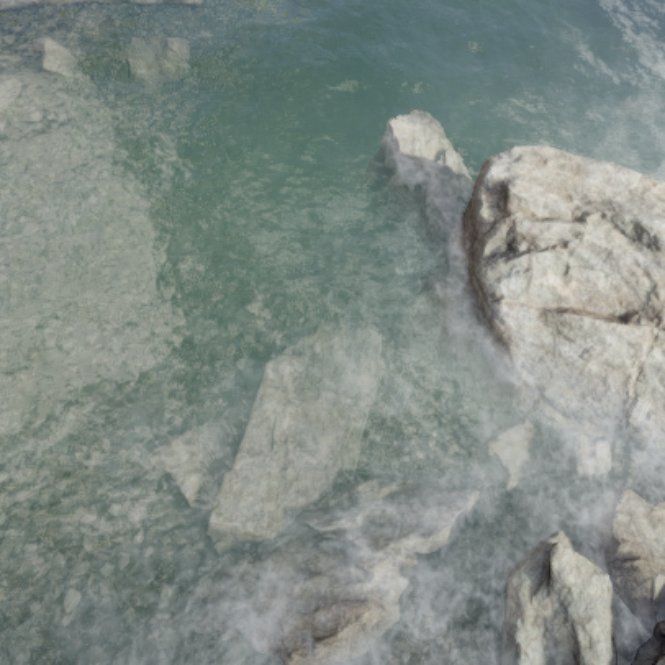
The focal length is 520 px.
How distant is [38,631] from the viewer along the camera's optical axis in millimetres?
8448

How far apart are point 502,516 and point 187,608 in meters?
5.27

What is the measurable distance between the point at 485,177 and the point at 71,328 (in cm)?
828

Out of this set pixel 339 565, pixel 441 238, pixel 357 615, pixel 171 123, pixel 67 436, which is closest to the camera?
pixel 357 615

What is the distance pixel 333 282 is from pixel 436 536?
5.42m

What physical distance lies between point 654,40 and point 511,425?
14405 millimetres

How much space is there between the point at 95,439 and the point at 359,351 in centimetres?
501

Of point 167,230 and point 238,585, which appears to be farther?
point 167,230

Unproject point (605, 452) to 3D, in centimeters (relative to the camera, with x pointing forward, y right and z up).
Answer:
(934, 491, -212)

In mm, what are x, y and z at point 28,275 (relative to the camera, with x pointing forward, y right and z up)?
(10691, -5981, 1176)

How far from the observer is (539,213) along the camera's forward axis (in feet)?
28.6

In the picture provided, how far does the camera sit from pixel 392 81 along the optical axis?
13.6m

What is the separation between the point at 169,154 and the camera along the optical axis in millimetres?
12007

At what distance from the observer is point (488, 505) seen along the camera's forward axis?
932 centimetres

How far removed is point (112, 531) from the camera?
29.9 ft

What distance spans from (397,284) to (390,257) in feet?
2.23

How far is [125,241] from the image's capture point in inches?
440

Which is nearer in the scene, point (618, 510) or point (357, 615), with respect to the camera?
point (357, 615)

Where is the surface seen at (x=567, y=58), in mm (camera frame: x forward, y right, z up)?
(14855, 7156, 8356)

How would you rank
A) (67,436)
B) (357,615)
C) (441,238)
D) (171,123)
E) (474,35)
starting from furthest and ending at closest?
(474,35) > (171,123) > (441,238) > (67,436) > (357,615)

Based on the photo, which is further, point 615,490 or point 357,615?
point 615,490

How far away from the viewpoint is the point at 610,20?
1562cm

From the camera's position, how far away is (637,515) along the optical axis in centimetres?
848
